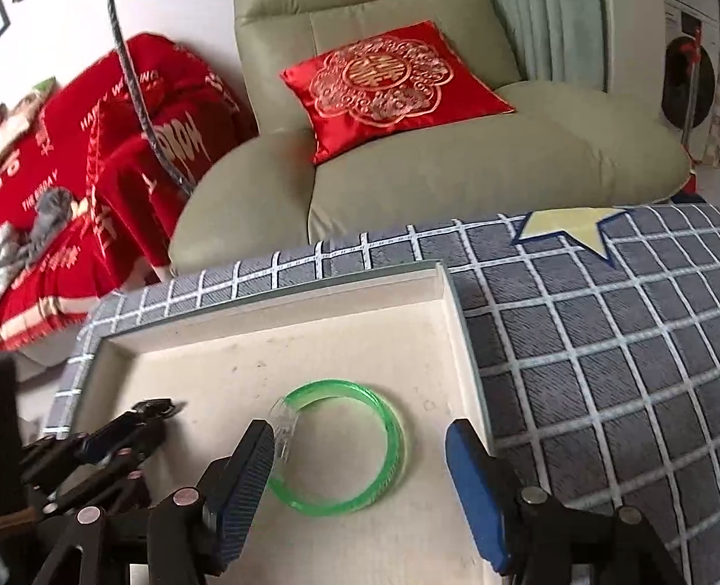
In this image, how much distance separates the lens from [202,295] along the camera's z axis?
29.6 cm

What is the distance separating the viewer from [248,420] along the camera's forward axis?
0.20 metres

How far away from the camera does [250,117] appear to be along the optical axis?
4.114 feet

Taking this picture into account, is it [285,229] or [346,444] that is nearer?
[346,444]

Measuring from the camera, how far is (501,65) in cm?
80.4

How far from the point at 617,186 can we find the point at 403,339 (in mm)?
487

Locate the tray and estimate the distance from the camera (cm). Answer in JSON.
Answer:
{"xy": [282, 320], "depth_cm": 23.7}

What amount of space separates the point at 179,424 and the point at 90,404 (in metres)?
0.10

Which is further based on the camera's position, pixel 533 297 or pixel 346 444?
pixel 533 297

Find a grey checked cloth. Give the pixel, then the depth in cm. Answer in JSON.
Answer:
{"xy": [626, 377], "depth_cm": 16.0}

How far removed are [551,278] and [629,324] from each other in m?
0.07

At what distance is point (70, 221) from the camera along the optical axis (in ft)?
3.19

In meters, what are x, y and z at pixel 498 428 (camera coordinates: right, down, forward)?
(0.073, 0.069, 0.164)

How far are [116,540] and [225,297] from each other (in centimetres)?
24.6

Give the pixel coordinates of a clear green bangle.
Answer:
[345,446]

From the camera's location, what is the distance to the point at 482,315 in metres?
0.21

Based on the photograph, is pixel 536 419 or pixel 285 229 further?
pixel 285 229

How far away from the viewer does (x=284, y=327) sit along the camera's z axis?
0.24 m

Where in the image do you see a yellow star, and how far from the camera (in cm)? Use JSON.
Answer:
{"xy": [563, 228], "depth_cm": 25.0}

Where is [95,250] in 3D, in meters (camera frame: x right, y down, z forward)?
(-0.681, -0.133, 0.725)

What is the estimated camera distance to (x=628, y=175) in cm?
43.0
